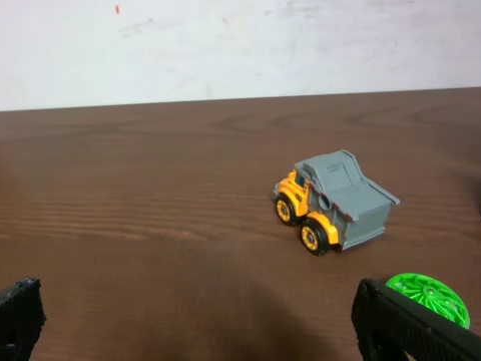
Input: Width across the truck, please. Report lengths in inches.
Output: 3.5 inches
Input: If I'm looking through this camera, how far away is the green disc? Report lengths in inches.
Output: 9.2 inches
